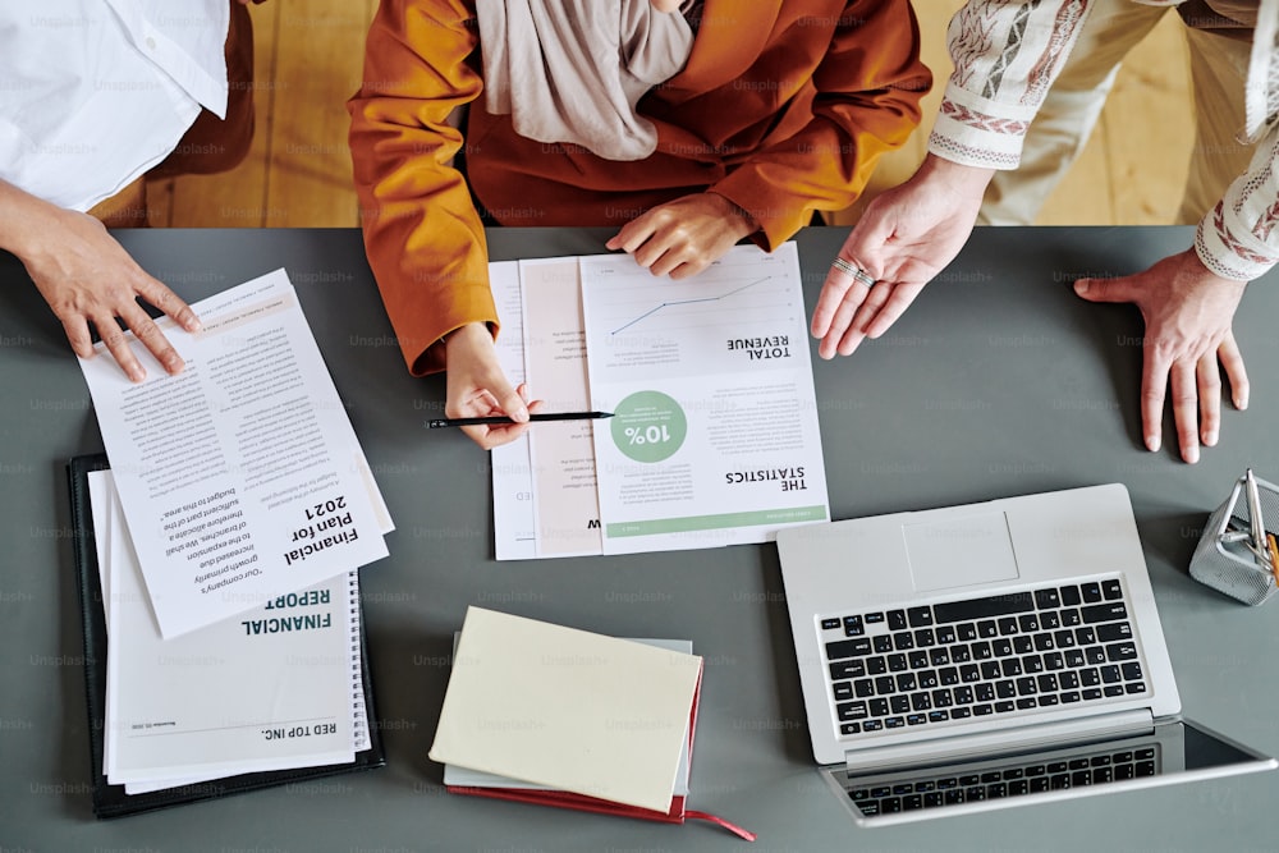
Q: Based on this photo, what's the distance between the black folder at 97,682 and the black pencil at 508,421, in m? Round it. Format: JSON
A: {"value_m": 0.4}
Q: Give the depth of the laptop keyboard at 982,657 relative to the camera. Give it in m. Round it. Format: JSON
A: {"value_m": 1.2}
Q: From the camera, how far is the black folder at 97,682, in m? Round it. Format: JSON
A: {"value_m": 1.2}
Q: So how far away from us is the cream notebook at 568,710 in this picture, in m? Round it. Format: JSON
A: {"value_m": 1.2}
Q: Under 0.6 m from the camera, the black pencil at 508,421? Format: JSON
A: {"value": false}
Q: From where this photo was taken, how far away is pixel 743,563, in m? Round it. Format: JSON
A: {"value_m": 1.2}
